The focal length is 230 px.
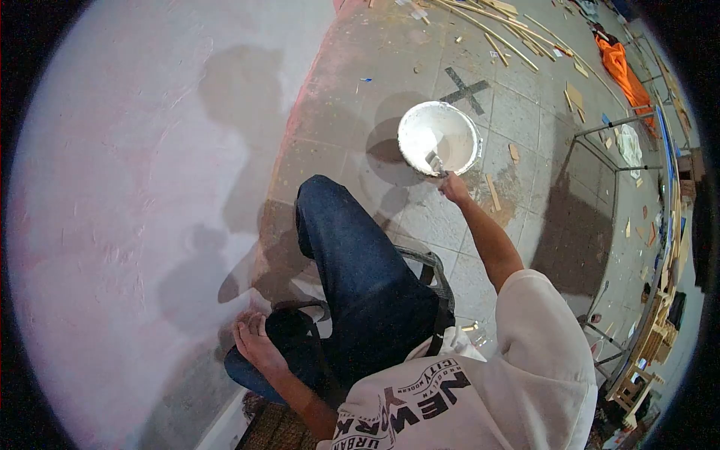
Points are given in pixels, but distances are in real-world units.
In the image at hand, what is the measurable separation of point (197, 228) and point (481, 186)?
1.15 meters

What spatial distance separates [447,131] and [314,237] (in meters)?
0.75

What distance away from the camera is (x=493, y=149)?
90.5cm

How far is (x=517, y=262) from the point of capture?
356 mm

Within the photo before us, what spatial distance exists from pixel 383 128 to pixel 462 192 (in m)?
0.53

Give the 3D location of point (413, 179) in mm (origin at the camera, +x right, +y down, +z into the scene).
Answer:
(229, -231, 949)

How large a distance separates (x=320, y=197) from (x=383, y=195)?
54.1cm

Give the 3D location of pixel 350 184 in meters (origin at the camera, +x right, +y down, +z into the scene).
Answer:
(-0.041, -0.218, 0.990)

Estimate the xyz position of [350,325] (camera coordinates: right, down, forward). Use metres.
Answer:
(-0.020, 0.192, 0.458)

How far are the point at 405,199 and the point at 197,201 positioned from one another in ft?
2.61

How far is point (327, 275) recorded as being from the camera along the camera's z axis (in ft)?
1.60

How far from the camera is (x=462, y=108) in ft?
2.91

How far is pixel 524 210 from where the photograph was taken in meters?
0.91

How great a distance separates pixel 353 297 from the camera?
45.1 cm

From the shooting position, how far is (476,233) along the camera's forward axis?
1.589ft

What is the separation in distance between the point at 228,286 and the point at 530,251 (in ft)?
4.66

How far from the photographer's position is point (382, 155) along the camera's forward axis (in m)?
0.95

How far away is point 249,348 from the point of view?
392 mm
